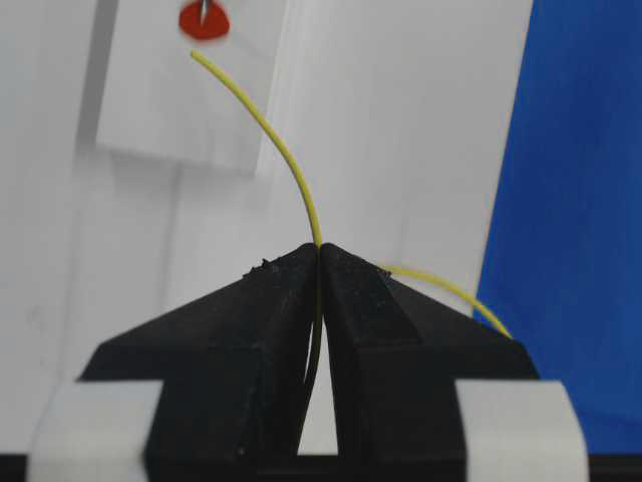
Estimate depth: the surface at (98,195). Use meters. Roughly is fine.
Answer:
0.24
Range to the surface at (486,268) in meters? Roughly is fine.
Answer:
0.25
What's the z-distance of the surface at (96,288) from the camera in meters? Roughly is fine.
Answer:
0.24
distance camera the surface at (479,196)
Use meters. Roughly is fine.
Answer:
0.24
